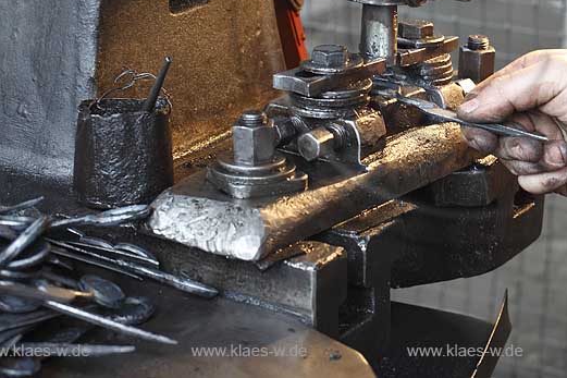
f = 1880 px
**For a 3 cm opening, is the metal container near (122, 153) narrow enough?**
No.

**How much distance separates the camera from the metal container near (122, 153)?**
It's roughly 116.3 cm from the lens.

